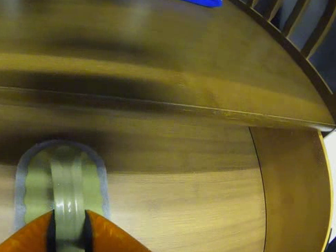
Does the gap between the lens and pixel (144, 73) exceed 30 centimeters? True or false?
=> False.
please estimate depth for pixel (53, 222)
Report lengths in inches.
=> 4.4 inches.
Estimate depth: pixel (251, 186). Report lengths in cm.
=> 27.4 centimeters.
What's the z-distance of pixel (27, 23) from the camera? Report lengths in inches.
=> 4.2 inches.
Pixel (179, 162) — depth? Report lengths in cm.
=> 24.0 centimeters.
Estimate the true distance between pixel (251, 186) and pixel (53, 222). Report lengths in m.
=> 0.243 meters.
